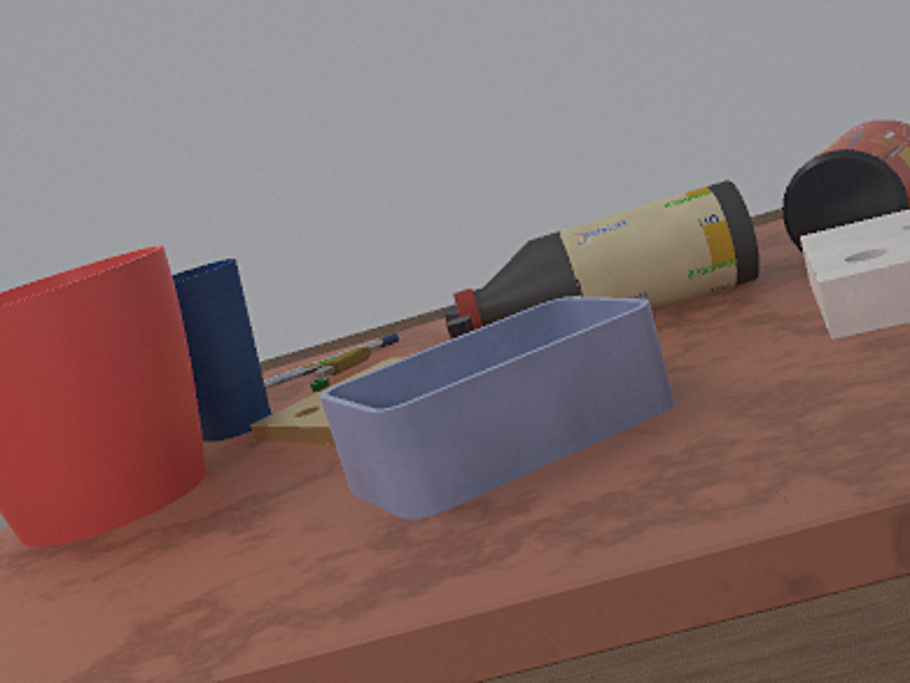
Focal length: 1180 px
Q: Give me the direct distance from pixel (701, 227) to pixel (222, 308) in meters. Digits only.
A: 0.315
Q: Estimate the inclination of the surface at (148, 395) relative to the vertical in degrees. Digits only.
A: 9
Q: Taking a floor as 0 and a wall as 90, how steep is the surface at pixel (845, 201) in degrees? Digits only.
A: 90
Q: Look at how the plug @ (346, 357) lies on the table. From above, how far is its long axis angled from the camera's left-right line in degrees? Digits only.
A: 49
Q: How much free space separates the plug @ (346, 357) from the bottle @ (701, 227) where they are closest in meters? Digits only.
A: 0.127
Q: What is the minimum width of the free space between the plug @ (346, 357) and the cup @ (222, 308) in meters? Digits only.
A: 0.067
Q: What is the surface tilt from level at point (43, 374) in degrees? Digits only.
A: 83
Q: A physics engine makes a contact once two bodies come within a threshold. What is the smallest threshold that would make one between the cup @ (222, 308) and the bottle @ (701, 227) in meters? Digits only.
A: 0.141
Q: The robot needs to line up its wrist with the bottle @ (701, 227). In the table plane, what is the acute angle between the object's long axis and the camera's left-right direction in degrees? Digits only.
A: 3
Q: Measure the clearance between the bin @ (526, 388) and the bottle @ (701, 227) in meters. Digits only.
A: 0.110
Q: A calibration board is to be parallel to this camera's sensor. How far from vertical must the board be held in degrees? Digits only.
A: 11
